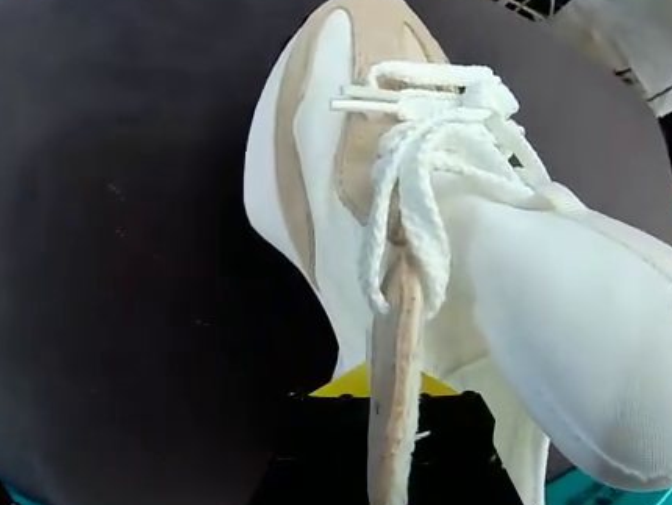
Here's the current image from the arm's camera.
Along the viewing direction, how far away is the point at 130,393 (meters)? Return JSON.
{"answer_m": 0.193}
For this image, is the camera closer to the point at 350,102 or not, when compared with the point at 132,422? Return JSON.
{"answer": true}
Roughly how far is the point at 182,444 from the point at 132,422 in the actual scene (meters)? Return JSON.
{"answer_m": 0.042}
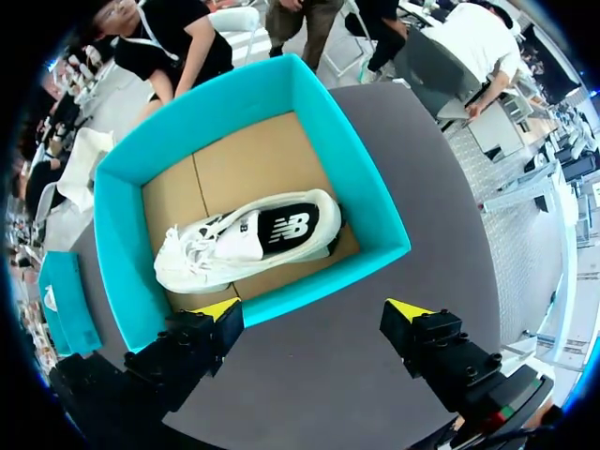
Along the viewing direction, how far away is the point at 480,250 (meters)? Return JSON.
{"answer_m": 0.331}
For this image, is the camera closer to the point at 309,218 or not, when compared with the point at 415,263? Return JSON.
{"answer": true}
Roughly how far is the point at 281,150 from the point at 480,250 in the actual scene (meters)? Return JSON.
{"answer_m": 0.474}
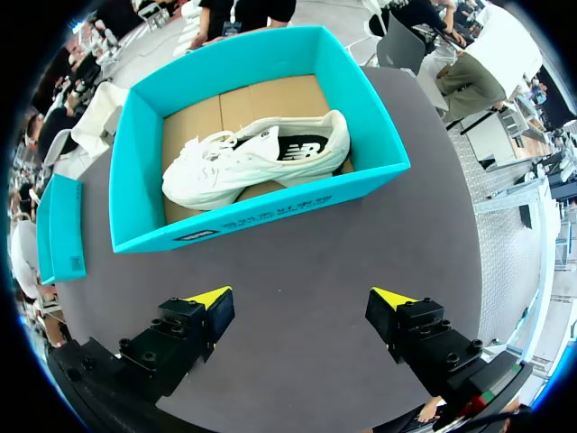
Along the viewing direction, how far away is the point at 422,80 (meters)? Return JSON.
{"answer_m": 0.750}
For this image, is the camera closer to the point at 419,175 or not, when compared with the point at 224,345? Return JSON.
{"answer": false}
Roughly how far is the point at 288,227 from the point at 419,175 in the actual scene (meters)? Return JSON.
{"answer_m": 0.285}
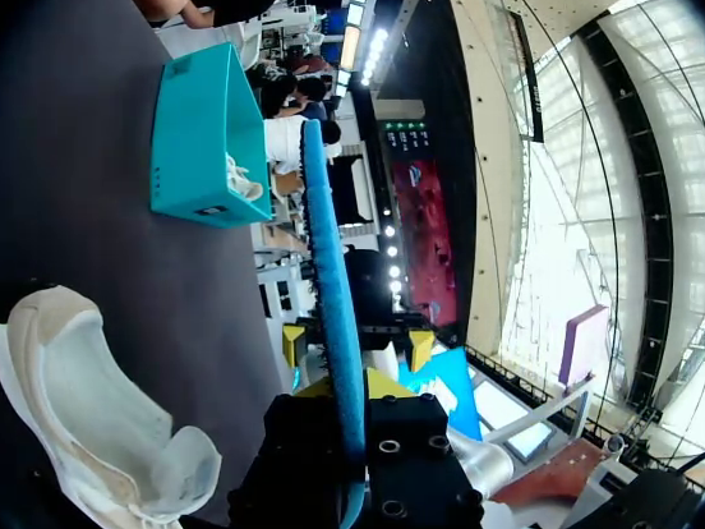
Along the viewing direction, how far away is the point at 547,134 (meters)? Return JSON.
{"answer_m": 4.458}
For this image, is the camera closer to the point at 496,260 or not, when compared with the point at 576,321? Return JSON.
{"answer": false}
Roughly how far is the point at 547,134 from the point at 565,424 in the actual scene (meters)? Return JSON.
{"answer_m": 5.809}
